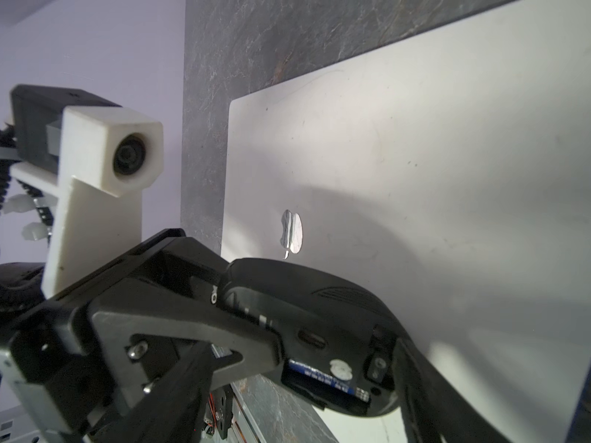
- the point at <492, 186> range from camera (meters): 0.09
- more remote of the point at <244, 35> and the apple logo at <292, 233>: point at <244, 35>
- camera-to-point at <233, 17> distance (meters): 0.31
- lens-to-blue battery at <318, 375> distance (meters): 0.11
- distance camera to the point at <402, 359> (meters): 0.09
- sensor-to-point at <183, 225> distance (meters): 0.54
